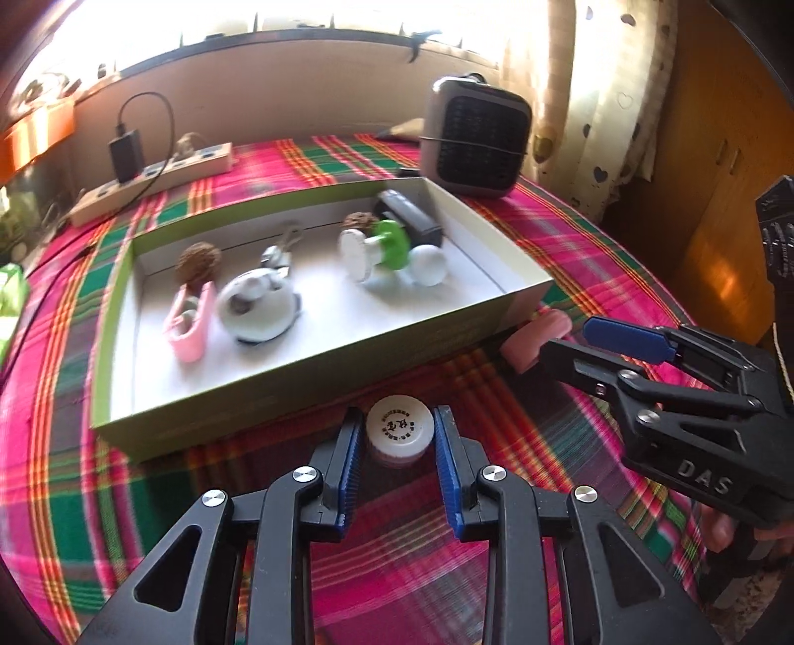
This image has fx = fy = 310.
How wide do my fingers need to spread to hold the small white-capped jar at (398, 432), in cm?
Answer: about 2.7 cm
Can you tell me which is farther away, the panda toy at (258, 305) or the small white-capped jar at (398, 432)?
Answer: the panda toy
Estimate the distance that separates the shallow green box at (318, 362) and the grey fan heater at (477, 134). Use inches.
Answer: about 11.0 in
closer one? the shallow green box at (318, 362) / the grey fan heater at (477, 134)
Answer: the shallow green box
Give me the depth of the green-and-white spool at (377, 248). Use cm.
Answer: about 17.4 cm
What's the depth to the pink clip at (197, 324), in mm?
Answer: about 127 mm
